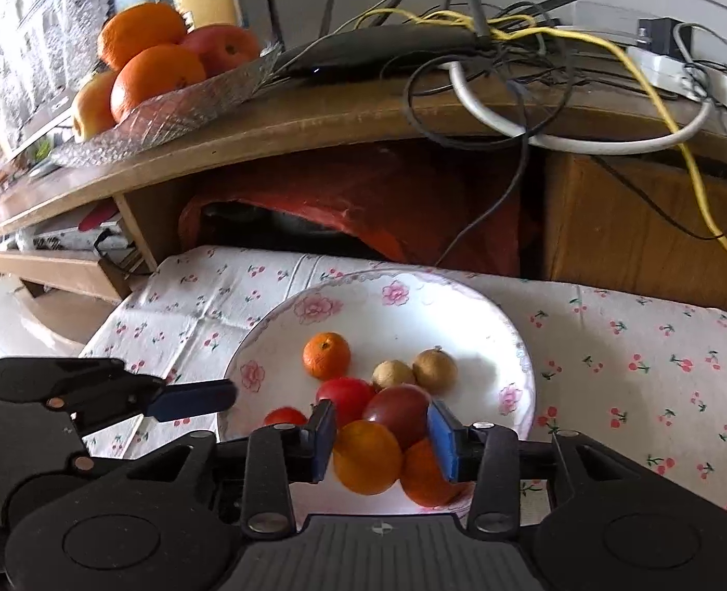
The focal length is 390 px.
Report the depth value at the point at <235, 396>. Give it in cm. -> 20.4cm
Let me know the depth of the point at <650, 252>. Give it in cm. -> 21.7cm
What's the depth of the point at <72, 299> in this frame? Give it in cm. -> 67.9cm
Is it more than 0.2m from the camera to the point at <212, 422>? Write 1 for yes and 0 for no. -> 1
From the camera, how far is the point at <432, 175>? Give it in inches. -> 14.1in
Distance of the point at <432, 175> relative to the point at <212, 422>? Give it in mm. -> 289mm
